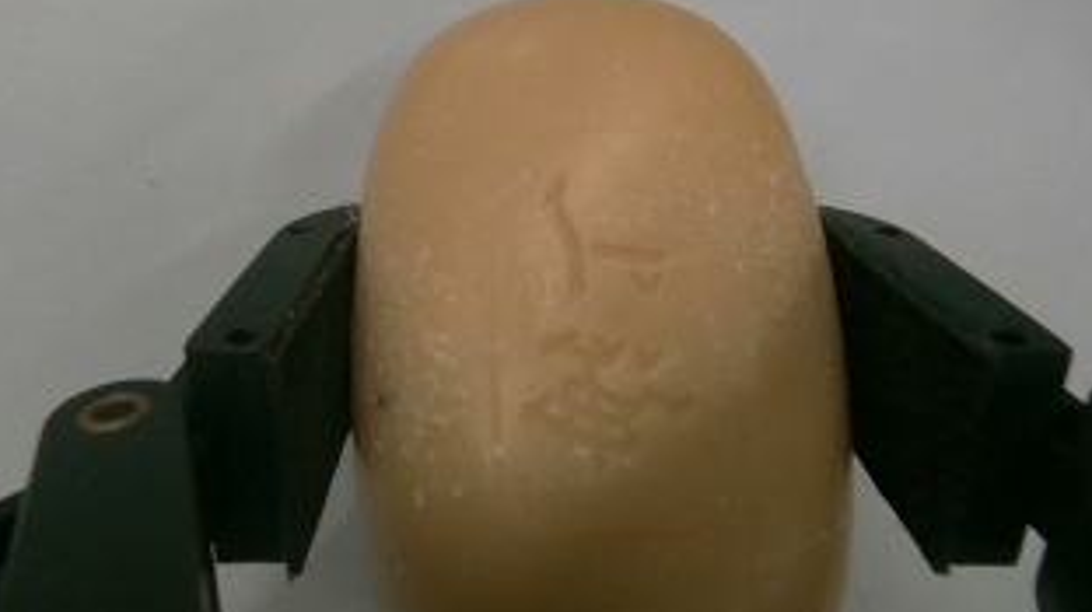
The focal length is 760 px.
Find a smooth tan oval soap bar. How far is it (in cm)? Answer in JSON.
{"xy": [603, 414], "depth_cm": 7.1}
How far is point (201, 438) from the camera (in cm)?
6.7
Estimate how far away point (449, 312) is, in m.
0.076
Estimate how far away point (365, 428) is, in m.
0.081
